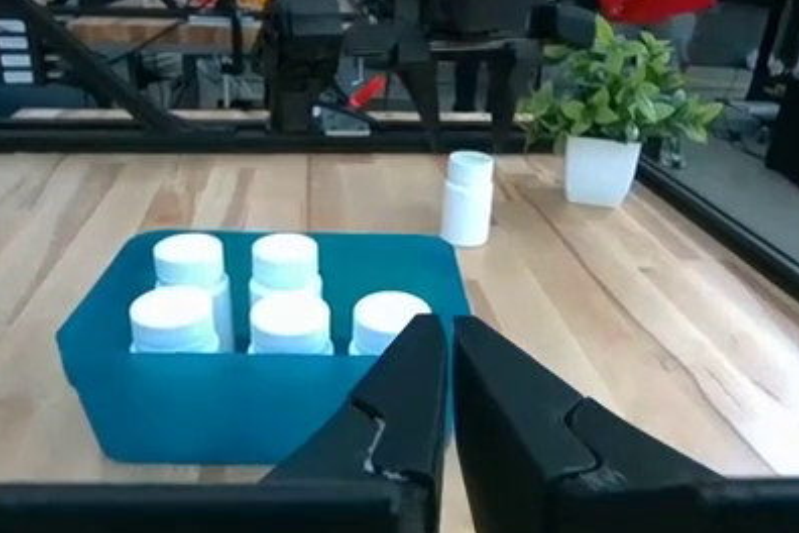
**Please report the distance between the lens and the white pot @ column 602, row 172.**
607 millimetres

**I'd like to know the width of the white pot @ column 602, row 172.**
64 millimetres

